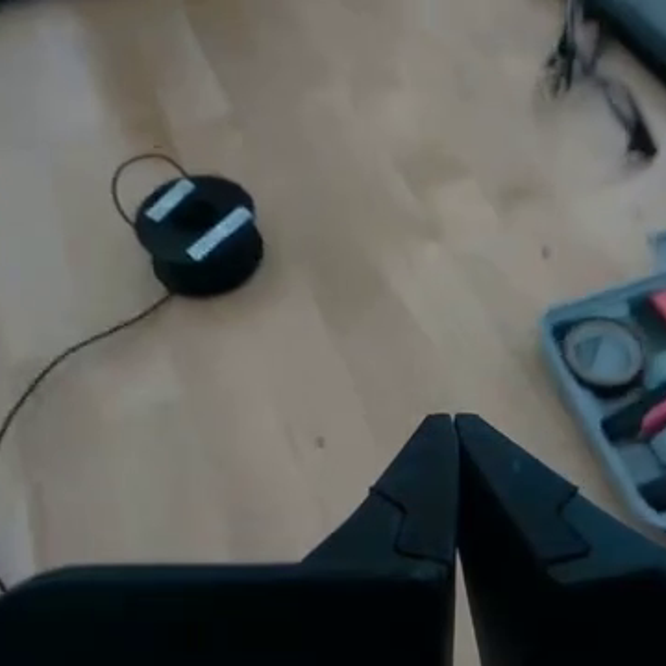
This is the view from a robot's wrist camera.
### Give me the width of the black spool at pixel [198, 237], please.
around 5.9 centimetres

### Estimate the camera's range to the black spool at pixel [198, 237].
around 33.3 centimetres

